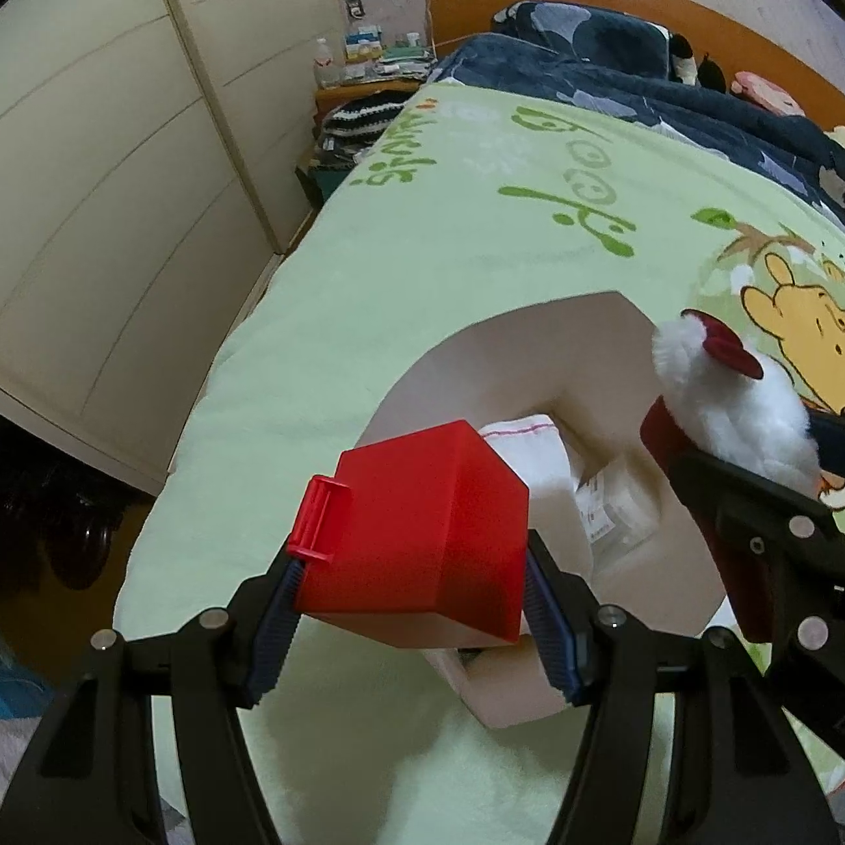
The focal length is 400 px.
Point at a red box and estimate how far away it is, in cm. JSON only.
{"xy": [417, 539], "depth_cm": 8.3}
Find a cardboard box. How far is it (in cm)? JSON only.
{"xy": [515, 363], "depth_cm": 20.7}
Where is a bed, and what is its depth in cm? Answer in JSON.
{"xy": [424, 259], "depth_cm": 40.7}
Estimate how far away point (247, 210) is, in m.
1.004
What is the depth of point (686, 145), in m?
0.527
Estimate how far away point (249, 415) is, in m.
0.349
